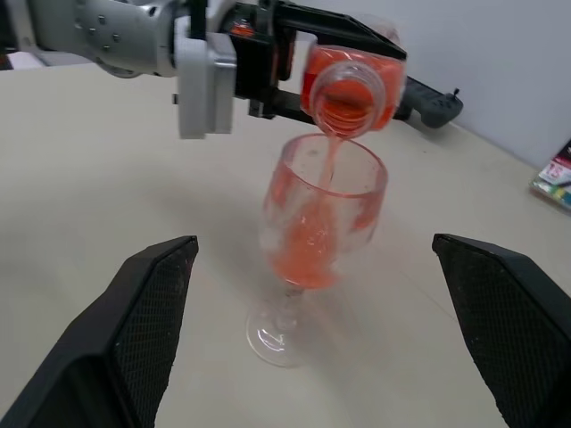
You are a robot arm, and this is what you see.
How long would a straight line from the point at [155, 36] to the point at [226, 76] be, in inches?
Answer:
3.0 inches
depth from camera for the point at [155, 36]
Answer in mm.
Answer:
218 millimeters
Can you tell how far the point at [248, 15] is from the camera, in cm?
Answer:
21.2 centimeters
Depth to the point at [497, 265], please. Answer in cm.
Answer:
7.5 centimeters
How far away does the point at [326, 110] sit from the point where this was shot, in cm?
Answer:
20.4 centimeters
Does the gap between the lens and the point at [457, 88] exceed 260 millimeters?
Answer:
Yes
